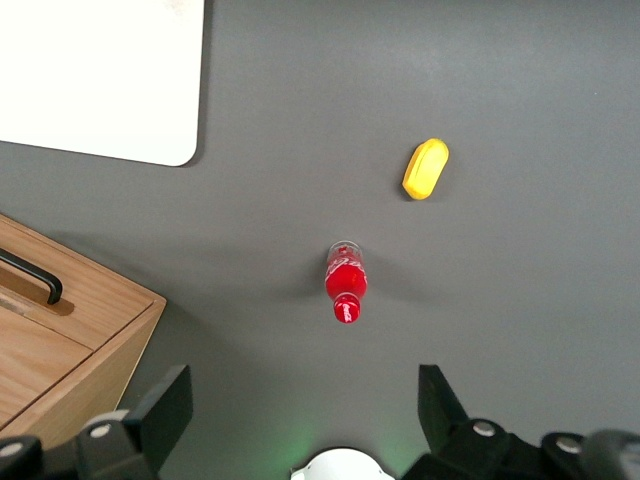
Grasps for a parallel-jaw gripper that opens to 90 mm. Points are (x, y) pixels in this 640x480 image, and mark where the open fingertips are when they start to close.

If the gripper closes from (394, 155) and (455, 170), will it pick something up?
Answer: Yes

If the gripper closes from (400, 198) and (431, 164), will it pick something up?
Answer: No

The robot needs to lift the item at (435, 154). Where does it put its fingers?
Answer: [[406, 197], [438, 137]]

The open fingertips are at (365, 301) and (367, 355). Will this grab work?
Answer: No

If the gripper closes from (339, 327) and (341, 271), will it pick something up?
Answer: Yes

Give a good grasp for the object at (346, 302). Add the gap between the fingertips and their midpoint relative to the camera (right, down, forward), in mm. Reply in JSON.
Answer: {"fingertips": [[324, 300], [367, 300]], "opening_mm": 48, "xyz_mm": [24, 67, 429]}

